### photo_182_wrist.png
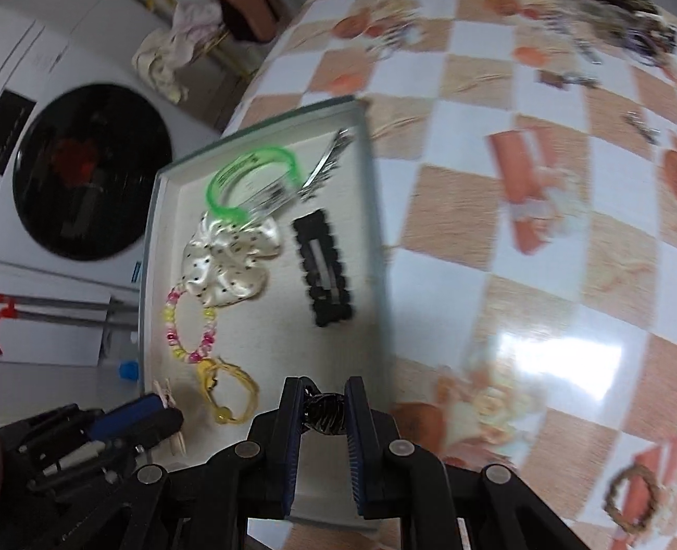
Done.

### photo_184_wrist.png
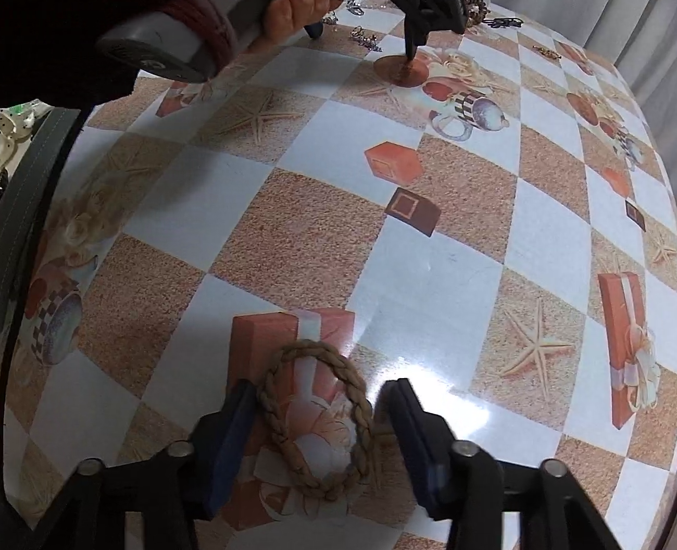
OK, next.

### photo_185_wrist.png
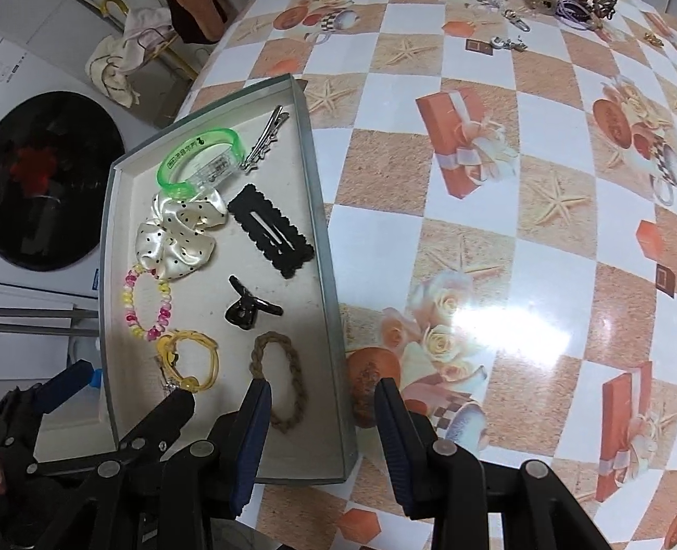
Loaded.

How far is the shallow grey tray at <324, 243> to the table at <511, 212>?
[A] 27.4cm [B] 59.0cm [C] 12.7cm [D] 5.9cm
C

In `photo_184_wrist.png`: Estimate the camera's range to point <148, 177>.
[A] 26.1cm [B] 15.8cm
B

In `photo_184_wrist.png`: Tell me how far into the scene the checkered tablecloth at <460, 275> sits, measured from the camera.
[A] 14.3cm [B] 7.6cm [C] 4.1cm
A

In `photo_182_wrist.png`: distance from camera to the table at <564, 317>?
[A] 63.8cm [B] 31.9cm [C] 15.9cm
C

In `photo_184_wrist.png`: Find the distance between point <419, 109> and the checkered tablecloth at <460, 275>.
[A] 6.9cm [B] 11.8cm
B

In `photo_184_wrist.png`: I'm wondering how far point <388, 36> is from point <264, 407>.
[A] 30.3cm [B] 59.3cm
A

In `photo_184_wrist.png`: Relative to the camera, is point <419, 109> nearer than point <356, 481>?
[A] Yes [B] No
B

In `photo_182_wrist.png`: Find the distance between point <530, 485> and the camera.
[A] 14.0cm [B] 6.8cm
A

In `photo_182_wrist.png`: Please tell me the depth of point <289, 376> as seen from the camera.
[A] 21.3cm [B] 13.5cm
A

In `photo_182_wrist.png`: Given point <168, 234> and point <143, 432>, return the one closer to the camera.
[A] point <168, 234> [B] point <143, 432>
B

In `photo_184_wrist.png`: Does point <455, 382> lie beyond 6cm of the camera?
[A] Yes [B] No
A

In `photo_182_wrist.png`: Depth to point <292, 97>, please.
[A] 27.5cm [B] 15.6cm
A

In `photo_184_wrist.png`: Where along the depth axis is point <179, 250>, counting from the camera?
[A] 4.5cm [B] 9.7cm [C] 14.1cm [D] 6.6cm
C

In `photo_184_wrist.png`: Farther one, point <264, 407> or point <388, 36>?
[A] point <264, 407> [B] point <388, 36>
B

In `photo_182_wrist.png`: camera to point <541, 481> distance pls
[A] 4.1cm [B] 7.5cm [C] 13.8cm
C

